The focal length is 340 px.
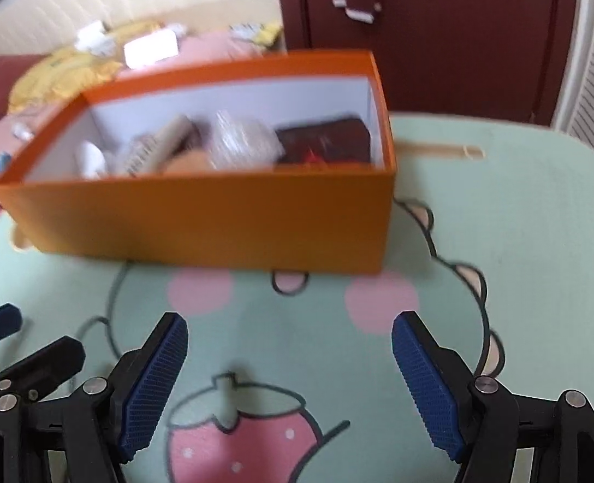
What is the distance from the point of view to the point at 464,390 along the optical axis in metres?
0.071

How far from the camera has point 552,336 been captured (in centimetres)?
13.0

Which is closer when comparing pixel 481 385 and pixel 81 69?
pixel 481 385

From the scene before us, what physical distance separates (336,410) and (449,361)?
63 millimetres

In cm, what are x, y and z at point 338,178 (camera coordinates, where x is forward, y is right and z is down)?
(11.8, 1.5, -2.2)

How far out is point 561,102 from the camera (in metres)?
0.651

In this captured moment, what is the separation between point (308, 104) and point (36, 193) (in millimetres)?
185

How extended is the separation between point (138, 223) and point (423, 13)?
846 millimetres

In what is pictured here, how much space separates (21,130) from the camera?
0.628 metres

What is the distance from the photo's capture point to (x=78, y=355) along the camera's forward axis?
128 millimetres

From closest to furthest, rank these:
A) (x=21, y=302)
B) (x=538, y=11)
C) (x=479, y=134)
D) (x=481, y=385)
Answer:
1. (x=481, y=385)
2. (x=21, y=302)
3. (x=479, y=134)
4. (x=538, y=11)

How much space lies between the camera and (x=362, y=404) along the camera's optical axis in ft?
0.417

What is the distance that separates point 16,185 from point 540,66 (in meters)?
1.031

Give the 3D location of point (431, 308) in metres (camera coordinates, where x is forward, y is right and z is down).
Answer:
(0.153, 0.065, 0.033)

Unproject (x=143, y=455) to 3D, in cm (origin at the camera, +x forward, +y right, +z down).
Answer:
(11.6, -6.7, 9.5)

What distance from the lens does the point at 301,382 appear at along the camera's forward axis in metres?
0.136

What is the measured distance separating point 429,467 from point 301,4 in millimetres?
942

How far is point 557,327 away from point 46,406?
0.698ft

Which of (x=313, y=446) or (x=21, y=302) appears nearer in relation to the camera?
(x=313, y=446)

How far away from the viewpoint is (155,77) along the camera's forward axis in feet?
0.710

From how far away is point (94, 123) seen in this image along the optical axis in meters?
0.247

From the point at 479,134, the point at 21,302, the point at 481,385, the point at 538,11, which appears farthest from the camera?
the point at 538,11
